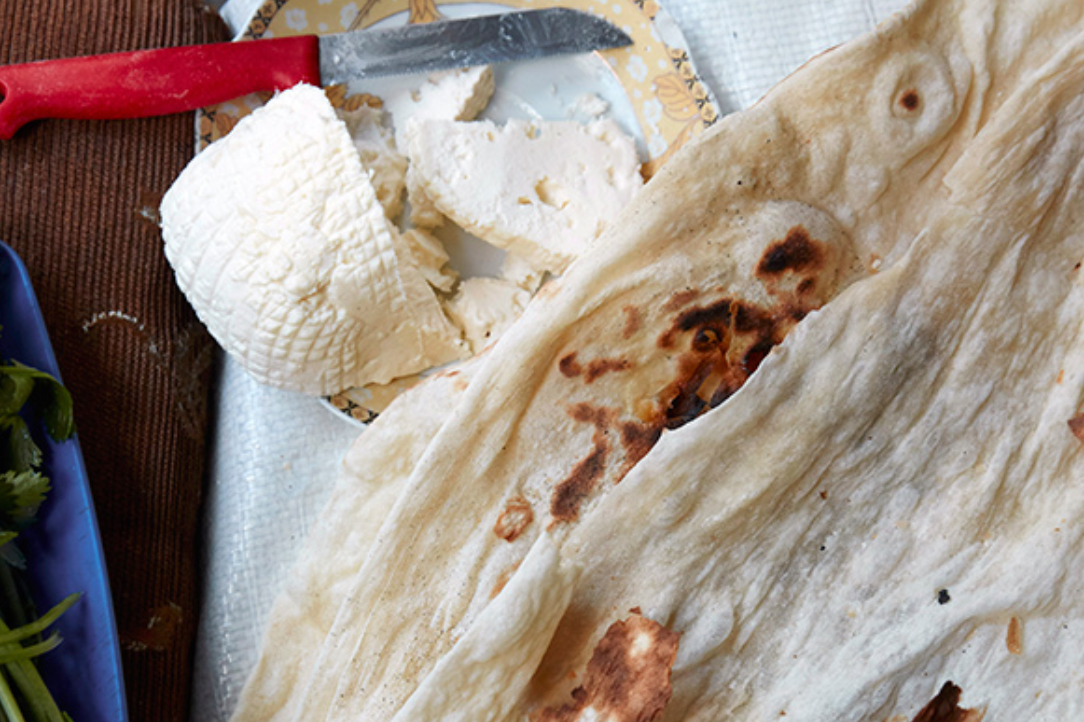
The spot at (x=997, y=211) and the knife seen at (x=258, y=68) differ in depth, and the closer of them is the spot at (x=997, y=211).
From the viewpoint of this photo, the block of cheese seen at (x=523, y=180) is 53.7 centimeters away.
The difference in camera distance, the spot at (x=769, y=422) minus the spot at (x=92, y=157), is -7.6 centimeters.
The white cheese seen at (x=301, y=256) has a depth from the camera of 50.5 centimeters.
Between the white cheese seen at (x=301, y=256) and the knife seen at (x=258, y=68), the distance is 7.9 centimeters.
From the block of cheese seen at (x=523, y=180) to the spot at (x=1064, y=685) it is 22.8 centimeters.
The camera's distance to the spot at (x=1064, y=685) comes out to 46.1 centimeters.
